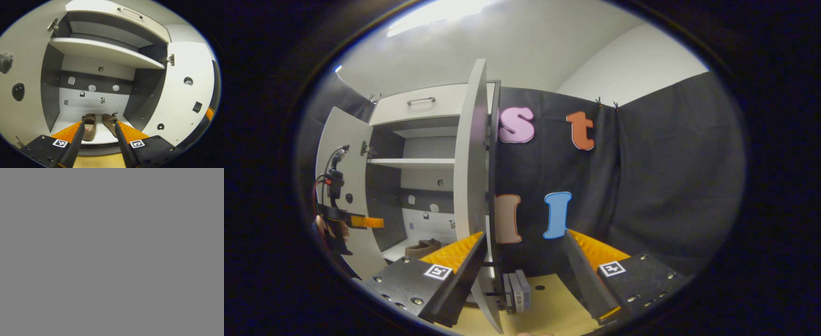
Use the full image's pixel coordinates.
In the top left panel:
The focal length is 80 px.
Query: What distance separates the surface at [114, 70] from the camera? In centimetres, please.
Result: ~48.4 cm
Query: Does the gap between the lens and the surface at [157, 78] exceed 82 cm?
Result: No
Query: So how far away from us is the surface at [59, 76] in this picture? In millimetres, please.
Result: ~366 mm
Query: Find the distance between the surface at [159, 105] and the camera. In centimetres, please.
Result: ~32.7 cm
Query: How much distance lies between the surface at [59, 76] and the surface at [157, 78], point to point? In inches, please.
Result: ~20.6 in
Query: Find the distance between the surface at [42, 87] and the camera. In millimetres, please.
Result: ~197 mm
